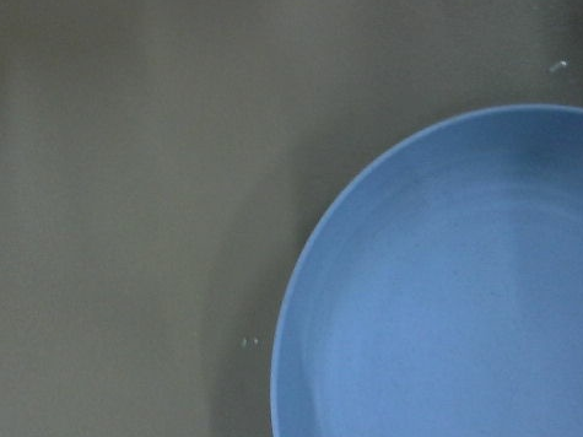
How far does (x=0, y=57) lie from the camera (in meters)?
0.249

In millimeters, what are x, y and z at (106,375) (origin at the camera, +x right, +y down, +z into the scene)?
(-78, 66, 238)

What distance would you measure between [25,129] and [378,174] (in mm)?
156

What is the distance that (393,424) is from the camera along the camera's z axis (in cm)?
24.6

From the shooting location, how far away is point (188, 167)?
252 millimetres

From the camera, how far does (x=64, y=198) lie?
245 millimetres

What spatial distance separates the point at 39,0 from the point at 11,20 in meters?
0.016

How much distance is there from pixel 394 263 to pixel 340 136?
0.202 ft

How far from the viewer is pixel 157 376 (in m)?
0.240

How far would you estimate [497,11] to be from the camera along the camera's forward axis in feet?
0.909

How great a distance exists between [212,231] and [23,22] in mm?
129

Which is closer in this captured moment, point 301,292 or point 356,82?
point 301,292

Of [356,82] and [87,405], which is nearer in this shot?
[87,405]

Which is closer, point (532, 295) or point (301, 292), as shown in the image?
point (301, 292)

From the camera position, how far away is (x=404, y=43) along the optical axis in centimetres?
27.0

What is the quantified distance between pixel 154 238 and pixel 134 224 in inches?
0.43

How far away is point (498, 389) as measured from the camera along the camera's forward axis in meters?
0.253

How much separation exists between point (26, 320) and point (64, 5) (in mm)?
143

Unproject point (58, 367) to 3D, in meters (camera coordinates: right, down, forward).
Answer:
(-0.098, 0.063, 0.236)

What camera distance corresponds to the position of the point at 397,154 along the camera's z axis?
0.793 feet

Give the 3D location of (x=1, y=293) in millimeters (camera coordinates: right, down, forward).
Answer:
(-123, 32, 237)
